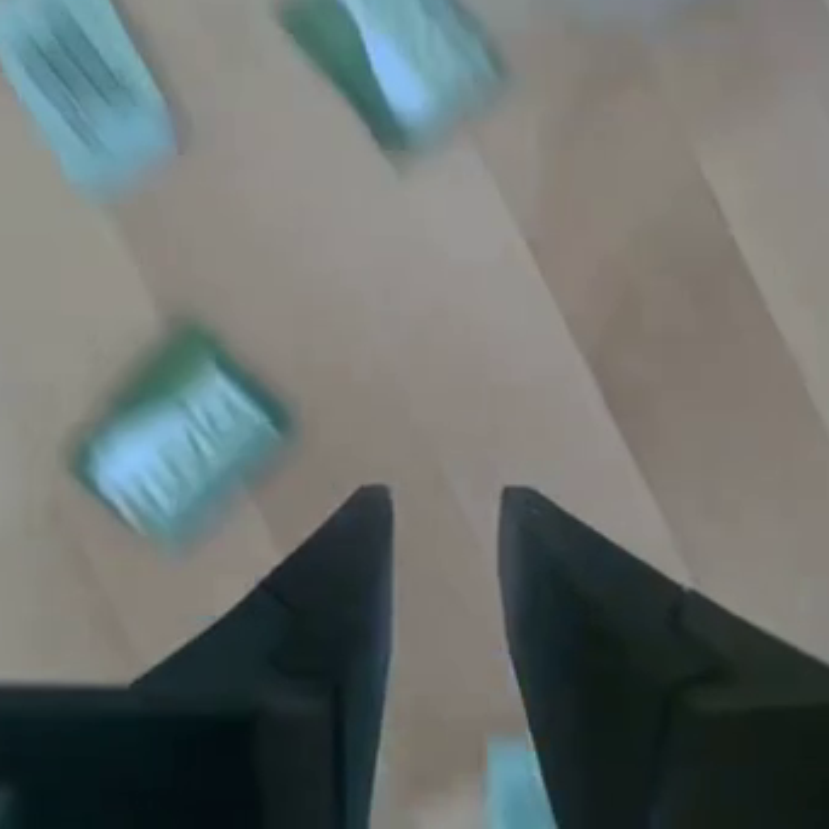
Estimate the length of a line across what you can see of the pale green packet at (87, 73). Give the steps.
True size ≈ 3.2 cm
Opposite edges: (27, 105), (134, 48)
Size in pixels = √((134 - 27)² + (105 - 48)²) = 121 px
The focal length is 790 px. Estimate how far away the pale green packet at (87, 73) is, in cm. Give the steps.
Depth = focal length × true size / size in pixels = 790 × 3.2 / 121 = 20.9 cm
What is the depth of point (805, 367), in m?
0.199
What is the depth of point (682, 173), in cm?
19.8
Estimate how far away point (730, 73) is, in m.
0.197
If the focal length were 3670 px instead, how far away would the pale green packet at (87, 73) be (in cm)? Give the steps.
Depth = focal length × true size / size in pixels = 3670 × 3.2 / 121 = 97.1 cm
